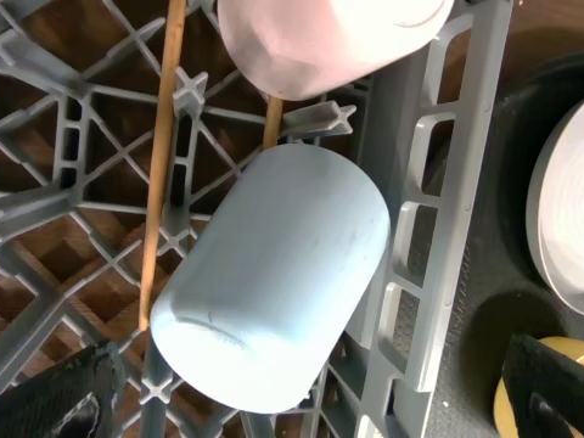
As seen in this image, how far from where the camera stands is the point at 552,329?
0.31 m

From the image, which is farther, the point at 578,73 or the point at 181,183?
the point at 578,73

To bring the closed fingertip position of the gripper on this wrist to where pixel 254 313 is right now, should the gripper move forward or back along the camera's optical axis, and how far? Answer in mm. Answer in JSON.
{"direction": "forward", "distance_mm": 21}

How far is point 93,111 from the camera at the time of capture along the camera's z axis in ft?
0.63

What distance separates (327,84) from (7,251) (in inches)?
6.72

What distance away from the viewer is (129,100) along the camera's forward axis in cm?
20.2

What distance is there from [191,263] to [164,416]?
115mm

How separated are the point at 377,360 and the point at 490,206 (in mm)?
153

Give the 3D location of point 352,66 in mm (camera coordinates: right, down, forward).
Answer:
(23, -59, 152)

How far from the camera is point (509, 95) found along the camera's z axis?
262 millimetres

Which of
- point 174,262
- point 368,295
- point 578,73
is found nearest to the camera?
point 368,295

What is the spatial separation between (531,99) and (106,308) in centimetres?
30.7

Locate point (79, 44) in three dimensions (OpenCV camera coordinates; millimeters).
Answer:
(-104, -86, 200)

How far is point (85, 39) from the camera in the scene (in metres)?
0.20

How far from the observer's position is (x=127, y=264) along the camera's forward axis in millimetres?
210

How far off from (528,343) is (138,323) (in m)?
0.20

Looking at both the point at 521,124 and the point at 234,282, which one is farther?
the point at 521,124

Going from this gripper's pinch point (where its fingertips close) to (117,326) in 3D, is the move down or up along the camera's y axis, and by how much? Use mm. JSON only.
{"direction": "down", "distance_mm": 26}

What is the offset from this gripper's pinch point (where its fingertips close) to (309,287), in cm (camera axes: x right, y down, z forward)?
(0.1, -1.2, 3.1)

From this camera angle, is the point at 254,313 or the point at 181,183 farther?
the point at 181,183

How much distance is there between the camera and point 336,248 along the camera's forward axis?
134 mm

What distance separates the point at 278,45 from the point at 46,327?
0.514 feet

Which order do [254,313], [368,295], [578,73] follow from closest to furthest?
1. [254,313]
2. [368,295]
3. [578,73]

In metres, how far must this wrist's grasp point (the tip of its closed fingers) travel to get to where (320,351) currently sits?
0.03

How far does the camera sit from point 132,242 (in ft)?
0.65

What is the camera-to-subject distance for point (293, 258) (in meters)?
0.13

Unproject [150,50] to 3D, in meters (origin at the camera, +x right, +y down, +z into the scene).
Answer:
(-0.069, -0.082, 0.197)
